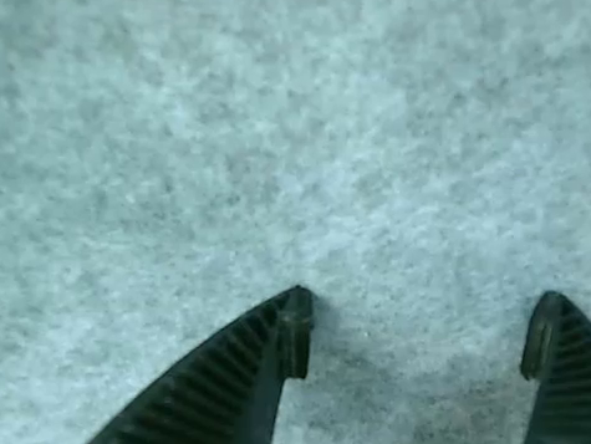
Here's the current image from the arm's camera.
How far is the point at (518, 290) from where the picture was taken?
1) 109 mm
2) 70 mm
1
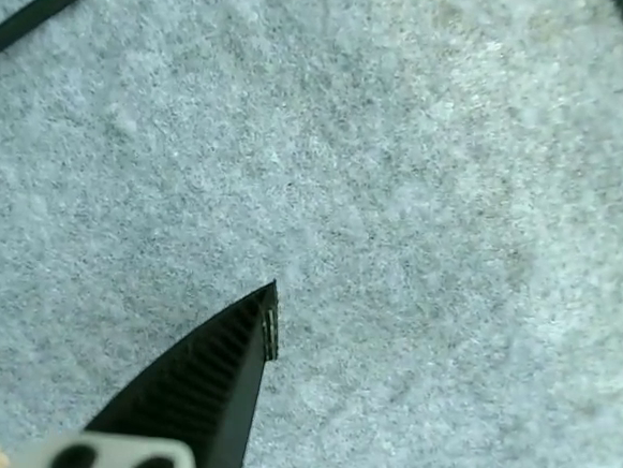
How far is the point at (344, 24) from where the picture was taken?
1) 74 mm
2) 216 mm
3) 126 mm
3
